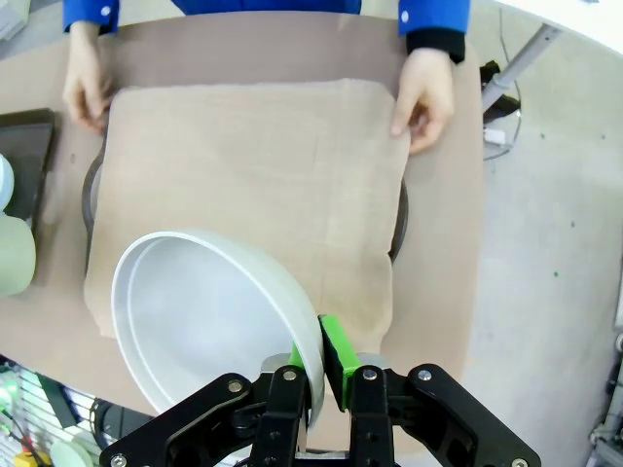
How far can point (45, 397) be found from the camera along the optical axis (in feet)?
1.89

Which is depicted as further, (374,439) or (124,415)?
(124,415)

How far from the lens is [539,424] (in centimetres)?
124.0

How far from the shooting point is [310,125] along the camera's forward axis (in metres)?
0.41

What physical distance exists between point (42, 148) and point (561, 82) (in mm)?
1961

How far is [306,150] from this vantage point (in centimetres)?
41.7

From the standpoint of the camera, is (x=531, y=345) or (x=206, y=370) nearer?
(x=206, y=370)

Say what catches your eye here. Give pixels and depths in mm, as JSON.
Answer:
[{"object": "white bowl", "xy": [194, 322], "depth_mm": 190}]

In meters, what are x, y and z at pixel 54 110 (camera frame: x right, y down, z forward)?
(-0.441, -0.220, 0.451)

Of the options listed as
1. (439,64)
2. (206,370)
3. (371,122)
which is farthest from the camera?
(371,122)

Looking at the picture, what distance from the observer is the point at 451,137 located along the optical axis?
417mm

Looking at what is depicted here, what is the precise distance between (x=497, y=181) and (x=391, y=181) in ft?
3.71

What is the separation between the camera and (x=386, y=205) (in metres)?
0.41

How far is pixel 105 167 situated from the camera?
16.33 inches

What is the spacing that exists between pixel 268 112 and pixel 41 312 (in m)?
0.47

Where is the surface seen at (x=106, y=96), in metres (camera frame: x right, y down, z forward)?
(-0.313, -0.216, 0.435)

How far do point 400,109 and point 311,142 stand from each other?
0.370ft

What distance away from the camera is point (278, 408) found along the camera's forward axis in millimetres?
100
